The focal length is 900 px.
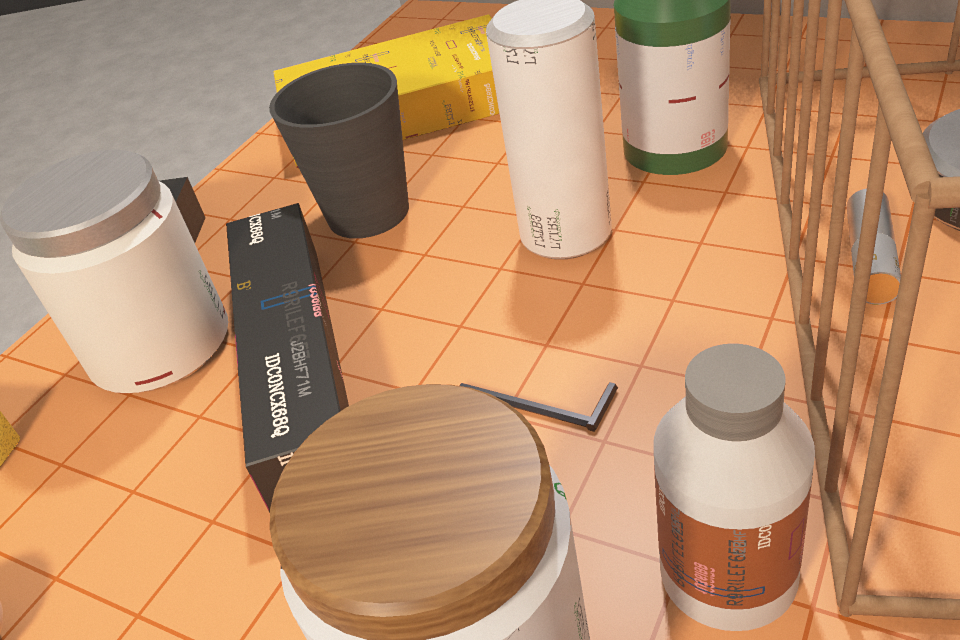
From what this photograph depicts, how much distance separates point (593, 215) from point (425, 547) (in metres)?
0.32

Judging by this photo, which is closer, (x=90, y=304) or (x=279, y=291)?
(x=90, y=304)

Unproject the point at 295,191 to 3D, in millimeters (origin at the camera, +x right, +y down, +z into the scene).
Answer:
(-125, -87, 612)

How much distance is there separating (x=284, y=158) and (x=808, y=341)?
1.284ft

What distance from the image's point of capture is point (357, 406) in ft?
0.79

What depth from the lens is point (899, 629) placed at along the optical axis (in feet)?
1.05

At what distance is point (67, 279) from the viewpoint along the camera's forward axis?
1.394 ft

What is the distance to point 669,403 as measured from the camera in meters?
0.42

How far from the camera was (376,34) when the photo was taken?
785 millimetres

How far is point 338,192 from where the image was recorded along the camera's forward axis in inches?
20.87

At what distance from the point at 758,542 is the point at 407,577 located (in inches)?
5.70

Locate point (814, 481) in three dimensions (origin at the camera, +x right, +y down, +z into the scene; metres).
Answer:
(0.138, 0.067, 0.373)

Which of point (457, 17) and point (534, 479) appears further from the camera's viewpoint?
point (457, 17)

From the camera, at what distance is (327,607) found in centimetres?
19.9

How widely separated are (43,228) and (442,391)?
26.7 cm

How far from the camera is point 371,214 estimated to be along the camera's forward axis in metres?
0.55

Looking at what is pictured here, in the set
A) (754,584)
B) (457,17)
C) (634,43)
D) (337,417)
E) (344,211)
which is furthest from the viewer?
(457,17)
